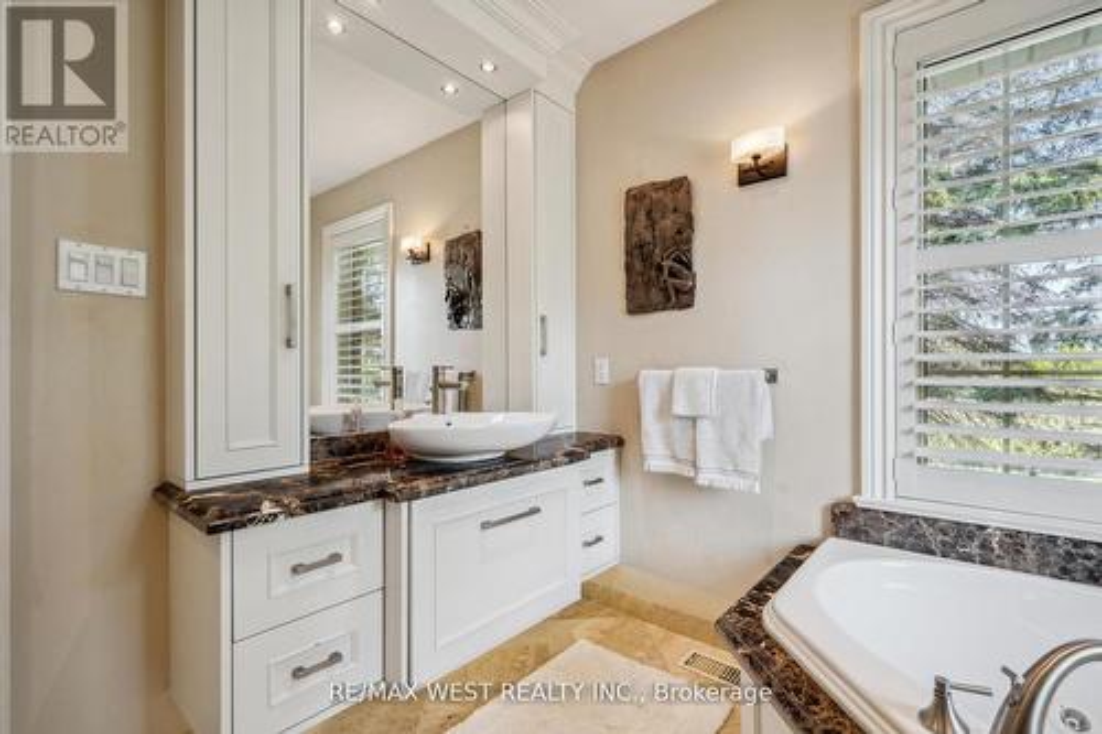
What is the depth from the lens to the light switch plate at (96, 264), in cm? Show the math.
Opposite edges: (56, 265), (148, 273)
Real size across the line of sight ≈ 23.8 cm
Size in the image = √((148 − 56)² + (273 − 265)²) = 92 px
Focal length ≈ 510 px
Distance = focal length × real size / size in the image = 510 × 23.8 / 92 = 131.9 cm
